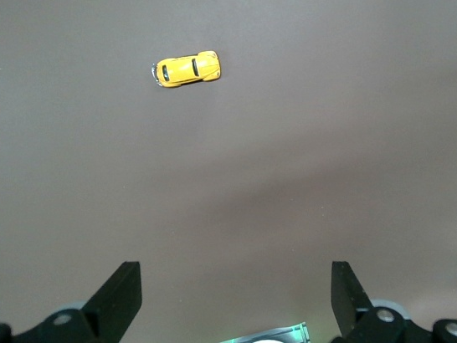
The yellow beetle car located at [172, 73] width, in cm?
4.5 centimetres
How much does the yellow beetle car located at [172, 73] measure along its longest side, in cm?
11.7 centimetres
